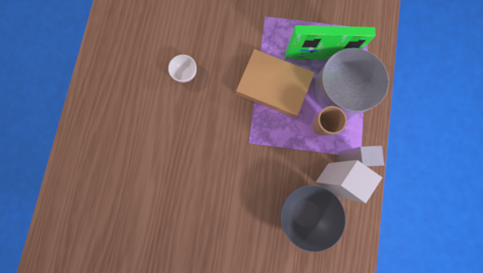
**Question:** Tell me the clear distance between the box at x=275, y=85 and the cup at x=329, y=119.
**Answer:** 0.052 m.

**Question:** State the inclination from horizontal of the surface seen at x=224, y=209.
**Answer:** 0 degrees.

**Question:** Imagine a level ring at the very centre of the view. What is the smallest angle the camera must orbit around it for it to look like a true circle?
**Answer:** 8 degrees.

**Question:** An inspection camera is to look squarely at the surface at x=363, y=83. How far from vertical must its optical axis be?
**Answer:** 0 degrees.

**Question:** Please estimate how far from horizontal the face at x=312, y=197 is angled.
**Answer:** 39 degrees.

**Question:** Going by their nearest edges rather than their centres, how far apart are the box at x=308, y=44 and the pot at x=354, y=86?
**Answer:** 0.008 m.

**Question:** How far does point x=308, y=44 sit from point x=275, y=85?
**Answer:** 0.154 m.

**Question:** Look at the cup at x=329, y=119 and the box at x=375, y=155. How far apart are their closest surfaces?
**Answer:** 0.057 m.

